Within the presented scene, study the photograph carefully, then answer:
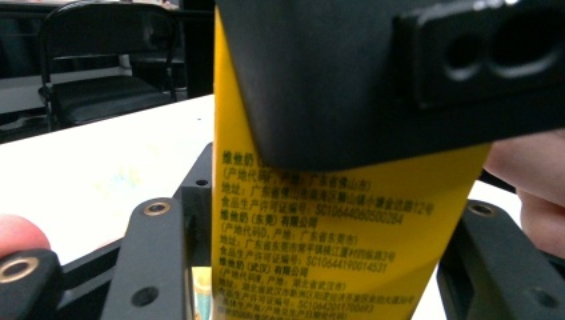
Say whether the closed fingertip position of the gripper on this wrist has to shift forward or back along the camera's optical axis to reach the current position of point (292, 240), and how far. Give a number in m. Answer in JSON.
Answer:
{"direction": "back", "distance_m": 0.048}

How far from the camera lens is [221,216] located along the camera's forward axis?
0.201 feet

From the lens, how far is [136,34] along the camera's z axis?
1.021 metres

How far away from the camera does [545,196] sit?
0.088 m

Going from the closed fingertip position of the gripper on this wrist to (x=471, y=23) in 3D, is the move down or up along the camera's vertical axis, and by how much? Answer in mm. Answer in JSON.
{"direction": "up", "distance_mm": 17}

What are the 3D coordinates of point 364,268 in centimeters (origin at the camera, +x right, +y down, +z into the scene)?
(1.8, 2.4, 6.5)

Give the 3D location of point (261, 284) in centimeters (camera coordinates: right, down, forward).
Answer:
(-0.5, 3.0, 6.9)

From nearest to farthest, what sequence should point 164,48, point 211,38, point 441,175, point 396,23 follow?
point 396,23 < point 441,175 < point 164,48 < point 211,38

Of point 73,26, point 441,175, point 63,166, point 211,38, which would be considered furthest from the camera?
point 211,38

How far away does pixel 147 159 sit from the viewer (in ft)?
1.006

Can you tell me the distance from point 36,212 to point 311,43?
338 mm

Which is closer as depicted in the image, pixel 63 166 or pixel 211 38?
pixel 63 166

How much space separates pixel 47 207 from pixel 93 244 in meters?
0.079

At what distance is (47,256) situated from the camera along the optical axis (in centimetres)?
6.2

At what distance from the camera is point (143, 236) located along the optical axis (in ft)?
0.214

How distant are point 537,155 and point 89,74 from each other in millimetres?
1752

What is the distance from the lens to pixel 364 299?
0.224 feet

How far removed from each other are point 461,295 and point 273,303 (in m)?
0.045

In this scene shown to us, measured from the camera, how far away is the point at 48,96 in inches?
37.31

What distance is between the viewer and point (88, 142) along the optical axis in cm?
39.7

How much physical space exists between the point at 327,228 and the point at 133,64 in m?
1.804

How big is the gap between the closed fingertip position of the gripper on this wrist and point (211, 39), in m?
1.444

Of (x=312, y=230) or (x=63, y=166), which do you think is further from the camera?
(x=63, y=166)

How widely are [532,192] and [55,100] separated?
1228mm

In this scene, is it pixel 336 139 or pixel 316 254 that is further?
pixel 316 254

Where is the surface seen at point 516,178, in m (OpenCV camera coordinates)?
(0.074, 0.006, 0.091)

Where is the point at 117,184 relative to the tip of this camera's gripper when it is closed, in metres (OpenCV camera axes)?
(-0.168, 0.021, 0.164)
